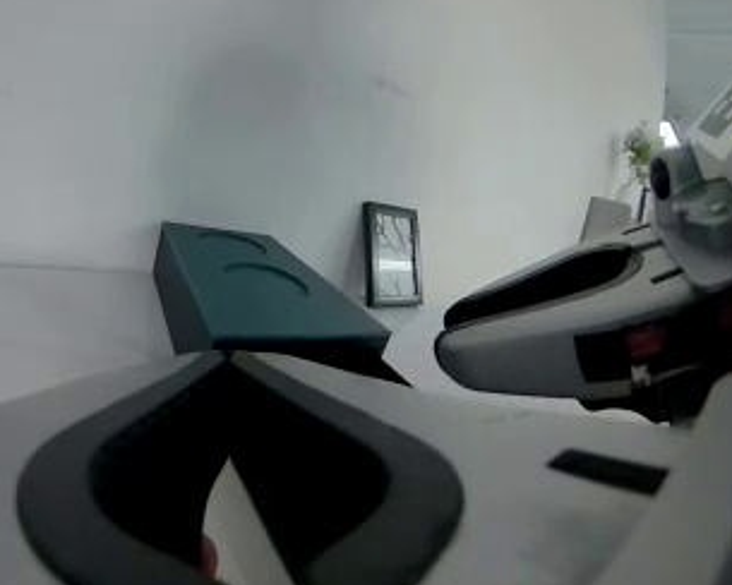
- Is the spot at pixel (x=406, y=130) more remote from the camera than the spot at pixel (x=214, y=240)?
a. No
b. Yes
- b. Yes
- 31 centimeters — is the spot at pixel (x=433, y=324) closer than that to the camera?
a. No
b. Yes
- a. No
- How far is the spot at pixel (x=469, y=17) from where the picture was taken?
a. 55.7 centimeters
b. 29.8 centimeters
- a. 55.7 centimeters
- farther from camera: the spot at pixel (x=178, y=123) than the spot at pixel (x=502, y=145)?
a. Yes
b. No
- b. No
